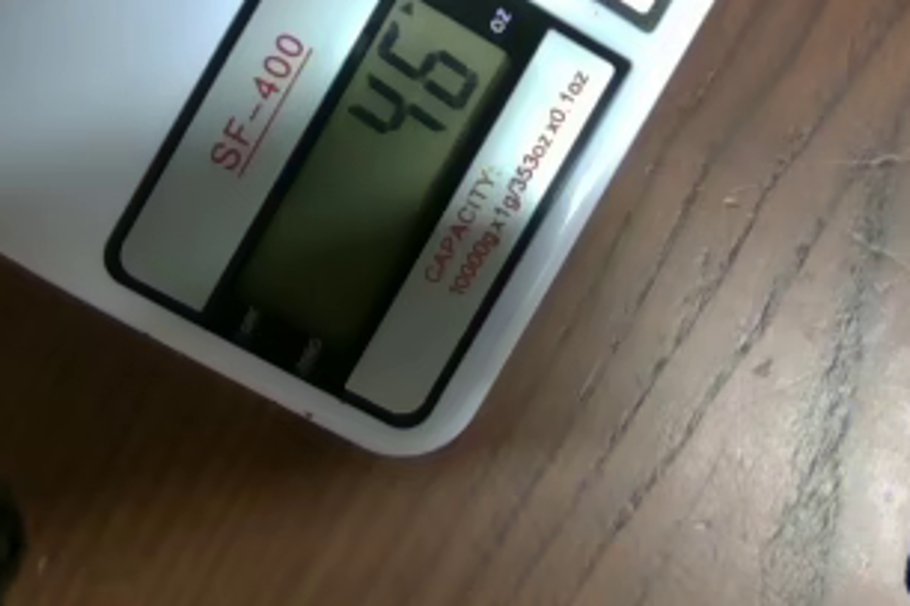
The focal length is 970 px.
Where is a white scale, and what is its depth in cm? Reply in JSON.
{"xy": [272, 102], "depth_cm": 14.5}
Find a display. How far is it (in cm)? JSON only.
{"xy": [325, 274], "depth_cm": 14.8}
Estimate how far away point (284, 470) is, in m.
0.168
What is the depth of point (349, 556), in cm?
16.8
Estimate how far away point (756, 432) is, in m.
0.168
